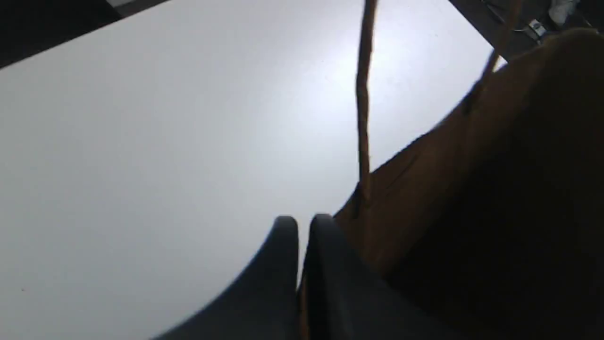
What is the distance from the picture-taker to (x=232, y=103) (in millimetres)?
497

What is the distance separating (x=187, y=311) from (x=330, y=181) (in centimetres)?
20.2

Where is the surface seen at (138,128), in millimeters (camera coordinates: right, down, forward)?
(-161, -34, 446)

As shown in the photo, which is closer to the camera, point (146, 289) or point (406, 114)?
point (146, 289)

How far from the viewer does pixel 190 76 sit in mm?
492

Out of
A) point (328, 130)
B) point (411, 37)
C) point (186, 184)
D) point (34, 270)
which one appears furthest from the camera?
point (411, 37)

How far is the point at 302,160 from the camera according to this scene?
50.1 cm

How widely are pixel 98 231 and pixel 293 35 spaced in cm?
32.7

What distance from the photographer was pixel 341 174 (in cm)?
51.3

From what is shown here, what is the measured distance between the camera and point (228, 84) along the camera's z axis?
50.6 cm

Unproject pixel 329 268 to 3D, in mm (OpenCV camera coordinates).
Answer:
(6, 20, 86)

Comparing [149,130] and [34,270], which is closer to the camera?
[34,270]

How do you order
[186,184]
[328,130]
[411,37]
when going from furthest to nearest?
[411,37] → [328,130] → [186,184]

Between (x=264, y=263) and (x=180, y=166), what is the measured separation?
376 millimetres

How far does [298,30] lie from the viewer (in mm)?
577

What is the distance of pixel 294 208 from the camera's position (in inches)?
18.68

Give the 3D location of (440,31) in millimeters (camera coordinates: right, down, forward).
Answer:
(211, -197, 681)

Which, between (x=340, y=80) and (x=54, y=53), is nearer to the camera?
(x=54, y=53)

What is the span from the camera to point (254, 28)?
0.551 meters

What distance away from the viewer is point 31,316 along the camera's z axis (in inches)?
13.95

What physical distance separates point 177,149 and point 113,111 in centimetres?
7.1

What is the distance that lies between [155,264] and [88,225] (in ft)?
0.218

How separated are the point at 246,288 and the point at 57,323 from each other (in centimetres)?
35.0
